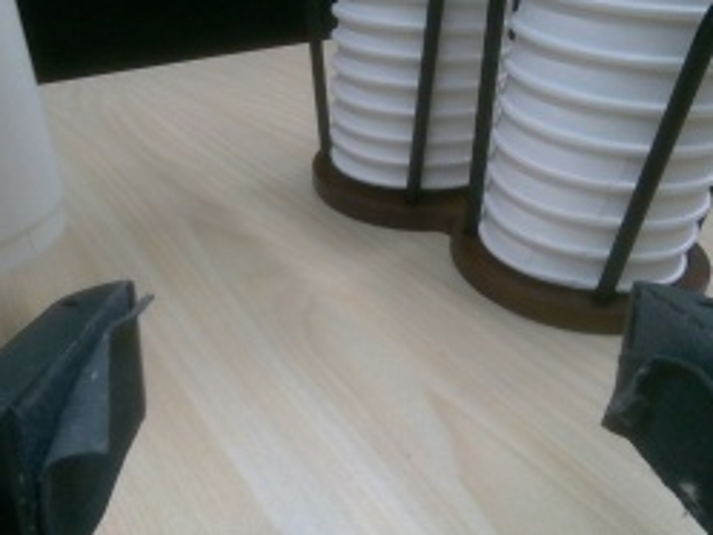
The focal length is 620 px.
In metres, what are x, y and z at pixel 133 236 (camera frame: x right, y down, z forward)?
(-0.105, -0.015, 0.287)

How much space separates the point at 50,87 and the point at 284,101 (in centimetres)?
18.2

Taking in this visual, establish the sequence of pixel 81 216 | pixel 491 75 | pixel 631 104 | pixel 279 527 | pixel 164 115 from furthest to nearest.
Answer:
pixel 164 115, pixel 81 216, pixel 491 75, pixel 631 104, pixel 279 527

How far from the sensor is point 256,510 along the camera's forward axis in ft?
0.551

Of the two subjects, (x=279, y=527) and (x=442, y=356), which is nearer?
(x=279, y=527)

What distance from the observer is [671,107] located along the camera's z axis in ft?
0.638

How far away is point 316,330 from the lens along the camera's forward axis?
0.235 m

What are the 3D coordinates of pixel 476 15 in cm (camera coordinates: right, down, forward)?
(4.9, -10.4, 26.0)

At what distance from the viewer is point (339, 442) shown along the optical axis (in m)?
0.189

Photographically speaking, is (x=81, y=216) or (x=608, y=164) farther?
(x=81, y=216)

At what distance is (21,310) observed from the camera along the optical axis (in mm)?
237

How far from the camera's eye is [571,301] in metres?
0.237

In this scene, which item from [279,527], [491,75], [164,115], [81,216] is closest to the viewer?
[279,527]

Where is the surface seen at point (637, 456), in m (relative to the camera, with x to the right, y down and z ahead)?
(0.084, 0.057, 0.190)

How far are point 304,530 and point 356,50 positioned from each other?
0.665ft

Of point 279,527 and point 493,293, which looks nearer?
point 279,527

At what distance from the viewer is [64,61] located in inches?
22.93

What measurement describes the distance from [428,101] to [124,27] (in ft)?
1.476

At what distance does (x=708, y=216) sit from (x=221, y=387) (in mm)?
263

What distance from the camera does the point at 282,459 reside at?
18.3cm

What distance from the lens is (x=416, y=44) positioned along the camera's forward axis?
26.5 centimetres

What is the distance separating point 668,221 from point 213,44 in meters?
0.544

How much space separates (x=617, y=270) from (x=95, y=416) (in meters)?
0.206
